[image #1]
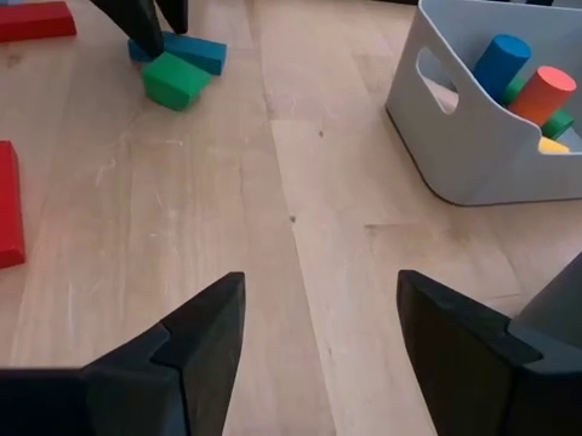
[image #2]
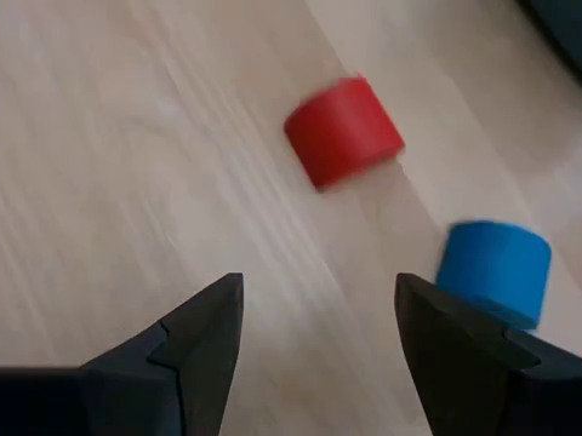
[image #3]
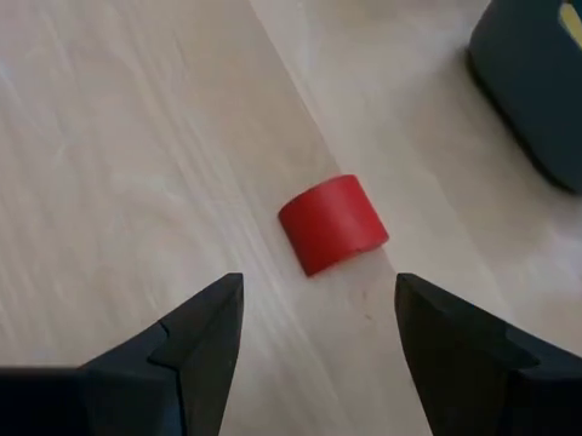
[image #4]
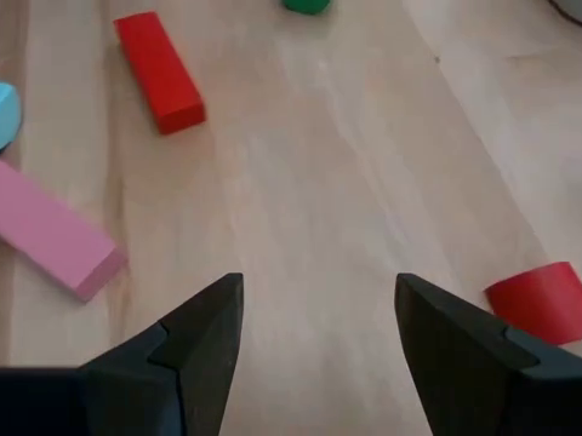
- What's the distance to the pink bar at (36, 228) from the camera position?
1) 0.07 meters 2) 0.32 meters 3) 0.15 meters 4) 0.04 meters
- 3
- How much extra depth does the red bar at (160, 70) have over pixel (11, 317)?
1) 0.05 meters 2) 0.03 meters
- 1
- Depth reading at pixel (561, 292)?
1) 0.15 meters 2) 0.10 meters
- 1
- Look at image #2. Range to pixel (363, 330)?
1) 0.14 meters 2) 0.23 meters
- 1
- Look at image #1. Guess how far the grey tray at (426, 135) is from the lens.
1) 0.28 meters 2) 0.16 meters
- 1
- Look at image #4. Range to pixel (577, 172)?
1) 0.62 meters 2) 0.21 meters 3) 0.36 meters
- 2
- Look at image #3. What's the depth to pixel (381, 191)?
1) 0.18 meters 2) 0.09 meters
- 1
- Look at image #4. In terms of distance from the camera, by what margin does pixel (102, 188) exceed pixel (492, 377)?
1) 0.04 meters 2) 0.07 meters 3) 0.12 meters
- 3
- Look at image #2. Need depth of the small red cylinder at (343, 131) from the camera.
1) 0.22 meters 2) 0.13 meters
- 2
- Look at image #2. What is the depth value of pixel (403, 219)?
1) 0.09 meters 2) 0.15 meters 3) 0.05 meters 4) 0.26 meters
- 2
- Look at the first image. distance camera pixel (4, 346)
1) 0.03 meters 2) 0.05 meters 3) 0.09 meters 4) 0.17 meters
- 4
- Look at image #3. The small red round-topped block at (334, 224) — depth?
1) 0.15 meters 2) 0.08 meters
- 1
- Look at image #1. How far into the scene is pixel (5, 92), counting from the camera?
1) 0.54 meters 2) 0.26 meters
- 2
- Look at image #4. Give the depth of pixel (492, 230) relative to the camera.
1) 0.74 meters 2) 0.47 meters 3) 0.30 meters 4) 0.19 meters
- 4
